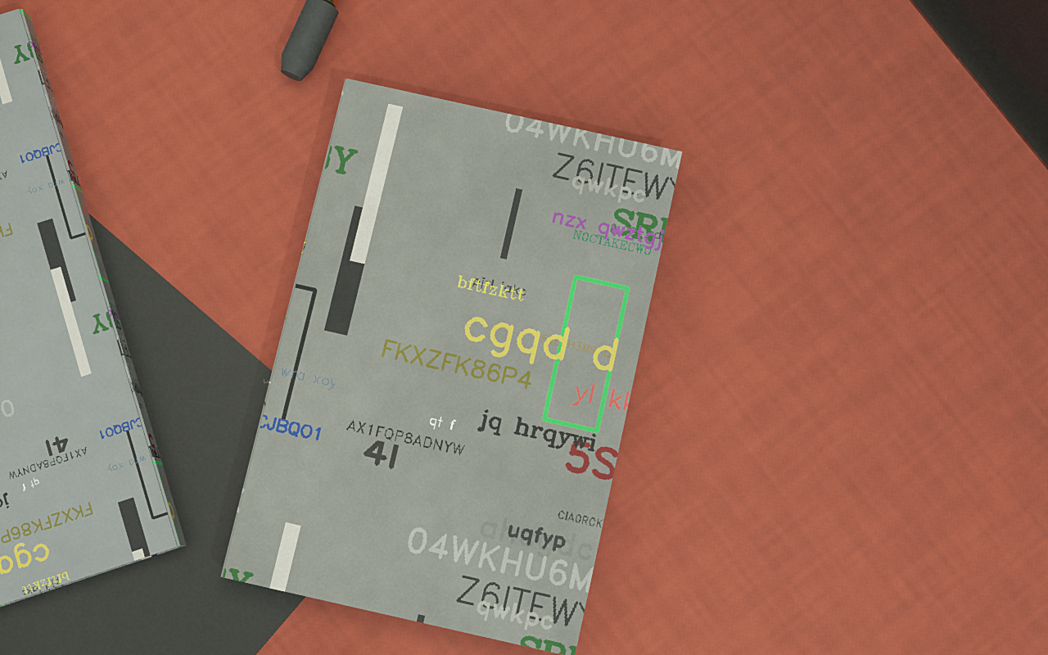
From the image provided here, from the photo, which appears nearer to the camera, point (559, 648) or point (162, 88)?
point (559, 648)

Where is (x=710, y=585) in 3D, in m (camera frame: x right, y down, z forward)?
(0.077, 0.107, 0.577)

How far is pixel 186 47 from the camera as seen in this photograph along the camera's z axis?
1.996 feet

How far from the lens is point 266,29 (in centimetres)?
61.0

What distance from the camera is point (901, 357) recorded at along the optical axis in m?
0.591

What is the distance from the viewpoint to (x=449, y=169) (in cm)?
58.3

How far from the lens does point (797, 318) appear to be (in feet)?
1.947

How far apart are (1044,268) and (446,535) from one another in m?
0.280

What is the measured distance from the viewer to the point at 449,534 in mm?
561

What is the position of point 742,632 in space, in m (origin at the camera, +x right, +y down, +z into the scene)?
(0.090, 0.126, 0.575)

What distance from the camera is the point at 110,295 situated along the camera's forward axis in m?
0.589

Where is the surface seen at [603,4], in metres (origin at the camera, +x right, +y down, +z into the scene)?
(0.035, -0.142, 0.612)

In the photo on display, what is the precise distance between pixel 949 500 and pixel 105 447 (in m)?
0.352

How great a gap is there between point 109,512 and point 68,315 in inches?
3.29

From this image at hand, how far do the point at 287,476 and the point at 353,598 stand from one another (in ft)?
0.183

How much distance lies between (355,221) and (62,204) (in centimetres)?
12.5

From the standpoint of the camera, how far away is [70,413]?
0.573m

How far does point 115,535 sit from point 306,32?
22.5cm

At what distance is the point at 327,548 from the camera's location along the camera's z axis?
560 mm
